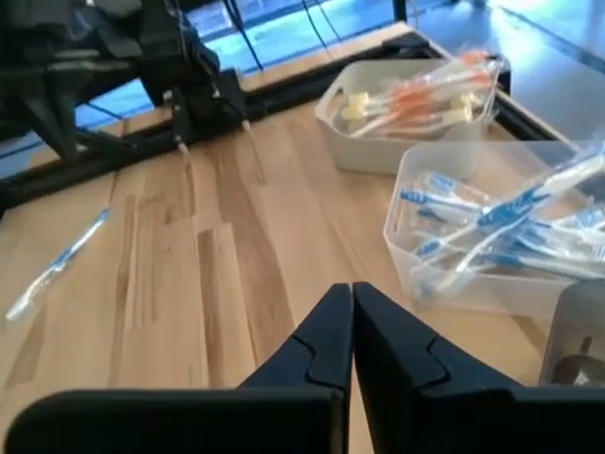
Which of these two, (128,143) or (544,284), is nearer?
(544,284)

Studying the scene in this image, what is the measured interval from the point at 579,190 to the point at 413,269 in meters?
0.208

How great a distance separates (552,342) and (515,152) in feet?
0.705

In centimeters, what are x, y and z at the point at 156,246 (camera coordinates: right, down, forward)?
(-18.0, 2.4, 53.0)

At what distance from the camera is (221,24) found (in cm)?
341.9

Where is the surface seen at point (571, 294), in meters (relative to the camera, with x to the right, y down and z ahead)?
(0.177, 0.044, 0.270)

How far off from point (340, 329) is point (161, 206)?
55.2cm

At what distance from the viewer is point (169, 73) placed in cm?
61.8

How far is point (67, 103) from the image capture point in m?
0.369

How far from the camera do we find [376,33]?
787mm

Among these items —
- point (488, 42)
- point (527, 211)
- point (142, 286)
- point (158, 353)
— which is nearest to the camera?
point (527, 211)

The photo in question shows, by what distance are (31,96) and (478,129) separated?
1.349 ft

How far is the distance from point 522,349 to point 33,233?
0.642 m

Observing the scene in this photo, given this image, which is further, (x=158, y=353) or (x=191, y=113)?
(x=191, y=113)

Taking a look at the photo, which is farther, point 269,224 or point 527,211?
point 269,224

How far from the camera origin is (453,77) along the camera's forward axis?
0.465 metres

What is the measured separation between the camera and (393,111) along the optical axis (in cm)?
51.0

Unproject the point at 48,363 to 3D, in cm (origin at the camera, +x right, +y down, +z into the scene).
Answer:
(-26.1, 14.1, 44.1)

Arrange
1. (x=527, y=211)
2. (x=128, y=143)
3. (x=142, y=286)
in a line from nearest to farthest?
(x=527, y=211)
(x=142, y=286)
(x=128, y=143)

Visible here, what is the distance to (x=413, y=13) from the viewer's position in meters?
3.024

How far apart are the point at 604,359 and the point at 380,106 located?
35.6 cm

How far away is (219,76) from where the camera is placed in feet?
2.255

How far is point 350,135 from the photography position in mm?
490
